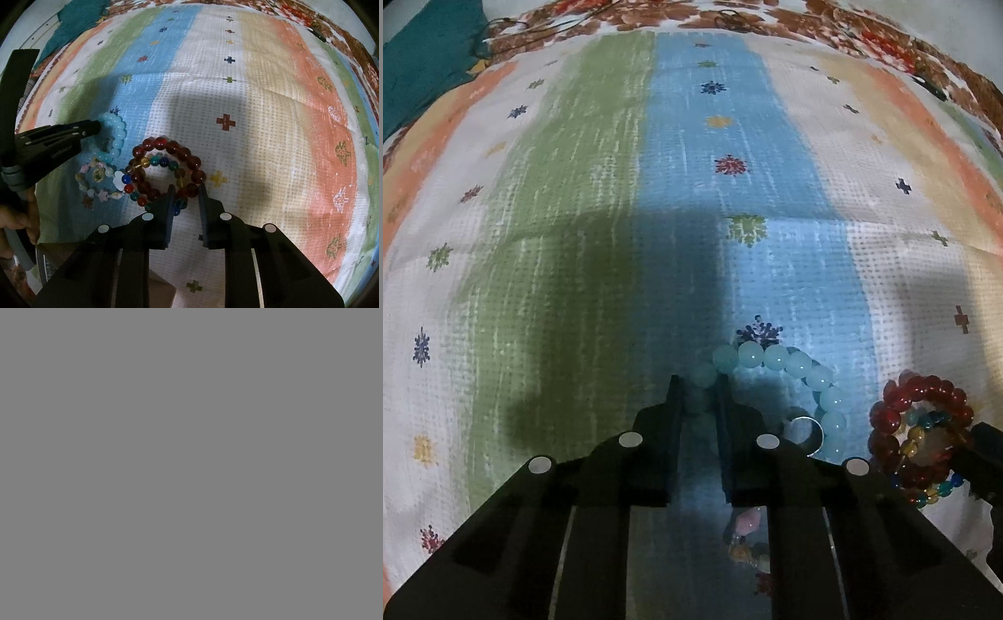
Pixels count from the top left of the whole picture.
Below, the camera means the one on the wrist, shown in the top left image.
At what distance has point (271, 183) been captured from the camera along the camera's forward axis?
0.404ft

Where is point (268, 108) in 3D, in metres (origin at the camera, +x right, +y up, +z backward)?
(0.092, 0.054, -0.144)

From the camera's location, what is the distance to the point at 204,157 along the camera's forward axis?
136mm

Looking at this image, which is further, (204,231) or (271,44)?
(271,44)

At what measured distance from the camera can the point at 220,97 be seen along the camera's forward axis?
0.152m

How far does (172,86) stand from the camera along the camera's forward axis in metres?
0.165

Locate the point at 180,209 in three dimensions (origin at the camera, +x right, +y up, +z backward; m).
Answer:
(-0.007, -0.049, -0.125)

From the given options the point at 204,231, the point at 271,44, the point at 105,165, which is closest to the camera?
the point at 204,231

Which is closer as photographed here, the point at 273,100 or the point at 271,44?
the point at 273,100

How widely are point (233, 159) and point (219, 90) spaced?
0.274ft

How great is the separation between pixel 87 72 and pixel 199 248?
0.348 meters

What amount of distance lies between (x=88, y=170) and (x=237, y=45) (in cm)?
29.3

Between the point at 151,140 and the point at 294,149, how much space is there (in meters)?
0.156

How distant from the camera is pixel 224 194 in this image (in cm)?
12.5

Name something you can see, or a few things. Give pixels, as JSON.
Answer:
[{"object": "pastel charm bracelet", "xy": [98, 179]}, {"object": "blue bracelet", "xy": [116, 135]}, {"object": "multicolour bead bracelet", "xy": [163, 162]}, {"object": "dark red bead bracelet", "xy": [179, 156]}]

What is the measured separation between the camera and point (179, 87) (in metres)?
0.163

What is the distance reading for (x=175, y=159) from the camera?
139 mm

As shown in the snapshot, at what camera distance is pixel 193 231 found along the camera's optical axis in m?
0.119
